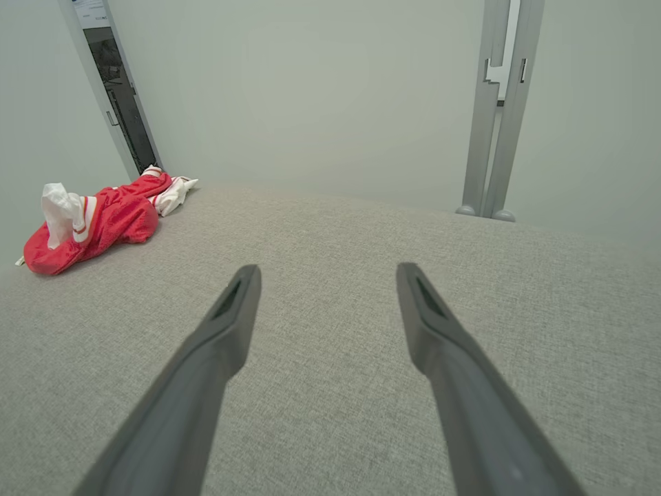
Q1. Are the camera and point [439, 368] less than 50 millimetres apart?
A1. No

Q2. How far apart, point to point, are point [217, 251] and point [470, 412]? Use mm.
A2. 332

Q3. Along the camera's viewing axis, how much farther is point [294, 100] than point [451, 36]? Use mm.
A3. 199

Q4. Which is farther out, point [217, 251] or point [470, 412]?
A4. point [217, 251]

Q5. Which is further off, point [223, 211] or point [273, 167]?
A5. point [273, 167]

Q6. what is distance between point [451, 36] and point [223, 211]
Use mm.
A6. 466

